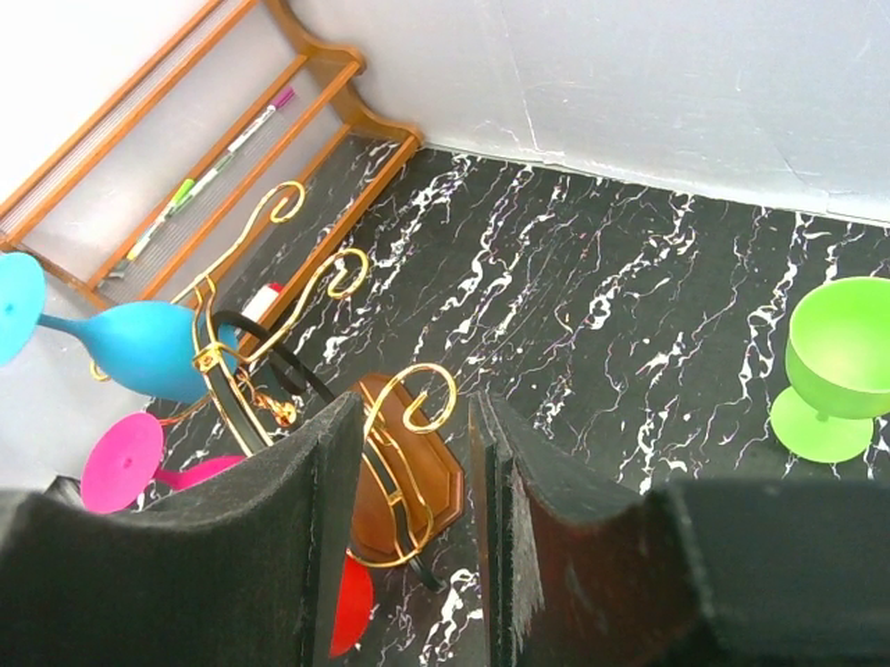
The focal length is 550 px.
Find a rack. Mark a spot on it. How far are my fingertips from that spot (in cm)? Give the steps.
Where the fingertips would meet: pixel (416, 400), depth ~ 14.9 cm
Rack: pixel (331, 66), depth ~ 80.8 cm
Ahead = object depth - fingertip depth = 80.8 - 14.9 = 65.9 cm
Right of the fingertips ~ -16.2 cm
Down from the fingertips ~ -42.2 cm
Distance = sqrt(ahead**2 + right**2 + down**2) = sqrt(65.9**2 + (-16.2)**2 + (-42.2)**2) = 79.9 cm
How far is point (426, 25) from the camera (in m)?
0.67
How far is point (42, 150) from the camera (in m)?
0.66
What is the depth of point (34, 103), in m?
0.64
